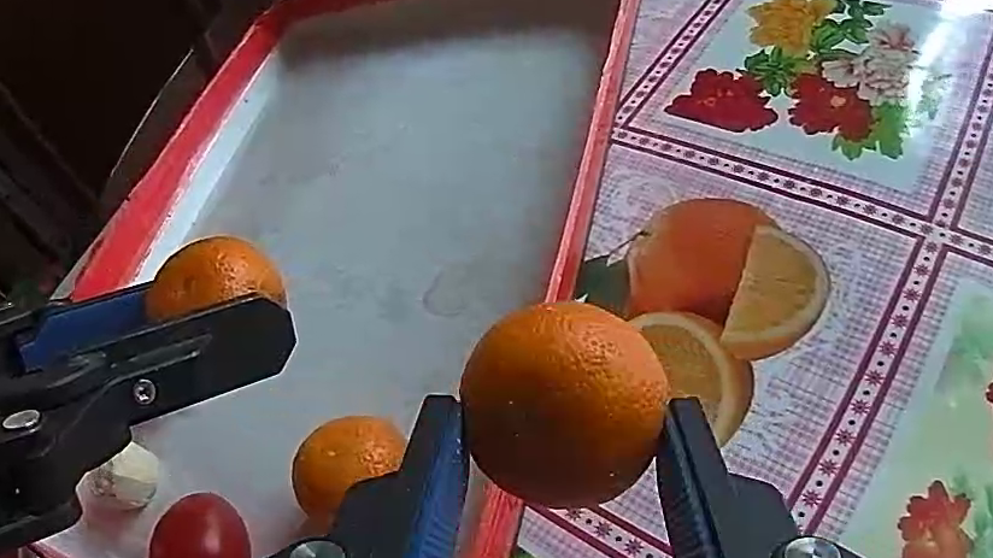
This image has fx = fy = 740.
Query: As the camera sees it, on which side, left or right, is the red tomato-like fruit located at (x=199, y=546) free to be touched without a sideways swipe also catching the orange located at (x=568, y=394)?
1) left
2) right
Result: 1
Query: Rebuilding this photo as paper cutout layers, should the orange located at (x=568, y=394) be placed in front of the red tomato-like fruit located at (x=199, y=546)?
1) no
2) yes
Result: 2
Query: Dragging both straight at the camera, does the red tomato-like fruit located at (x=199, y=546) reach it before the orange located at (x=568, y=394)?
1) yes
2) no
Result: 2
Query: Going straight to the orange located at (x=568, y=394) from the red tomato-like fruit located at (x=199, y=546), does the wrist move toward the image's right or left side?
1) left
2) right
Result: 2
